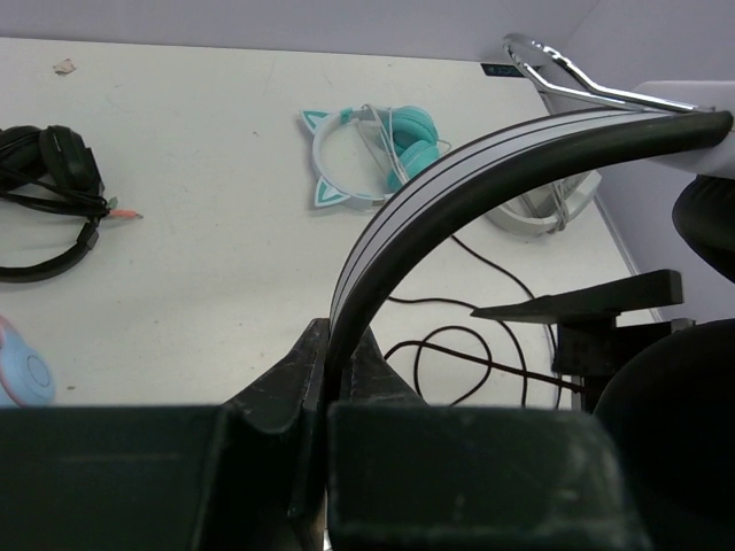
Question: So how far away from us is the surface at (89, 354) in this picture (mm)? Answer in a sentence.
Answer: From the lens, the surface at (89, 354) is about 483 millimeters away.

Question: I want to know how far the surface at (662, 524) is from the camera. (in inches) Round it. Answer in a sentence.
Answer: From where the picture was taken, the surface at (662, 524) is about 5 inches away.

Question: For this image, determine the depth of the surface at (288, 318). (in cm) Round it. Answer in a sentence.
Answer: Looking through the camera, the surface at (288, 318) is about 57 centimeters away.

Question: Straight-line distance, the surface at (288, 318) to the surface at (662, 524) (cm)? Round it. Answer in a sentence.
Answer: The distance separating the surface at (288, 318) and the surface at (662, 524) is roughly 47 centimeters.

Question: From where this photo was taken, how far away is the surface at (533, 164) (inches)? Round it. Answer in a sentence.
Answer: The range from the camera to the surface at (533, 164) is 3 inches.

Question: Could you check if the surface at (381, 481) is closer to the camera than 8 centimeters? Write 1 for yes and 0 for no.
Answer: 1

